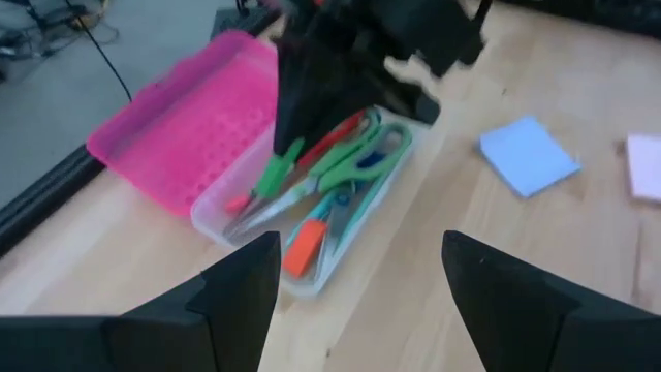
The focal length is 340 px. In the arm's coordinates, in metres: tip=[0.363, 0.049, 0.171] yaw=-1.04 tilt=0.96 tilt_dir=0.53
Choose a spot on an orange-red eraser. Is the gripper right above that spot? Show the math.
Orange-red eraser: at (303, 251)
Spot straight below the gripper: (348, 348)
Error right in the picture ≈ -0.036 m
Error up in the picture ≈ 0.072 m
Picture right, in the arm's axes = (cos(yaw), sin(yaw)) = (cos(-1.04), sin(-1.04)) = (0.506, -0.862)
Picture up, in the arm's axes = (-sin(yaw), cos(yaw)) = (0.862, 0.506)
Move = error right × picture right + error up × picture up = -0.036 × (0.506, -0.862) + 0.072 × (0.862, 0.506) = (0.044, 0.067) m
Goal = tip + move = (0.363, 0.049) + (0.044, 0.067) = (0.407, 0.116) m
Distance to move = √(0.044² + 0.067²) = 0.080 m
Lined up (within 0.02 m)? 0.080 ≥ 0.02, so no
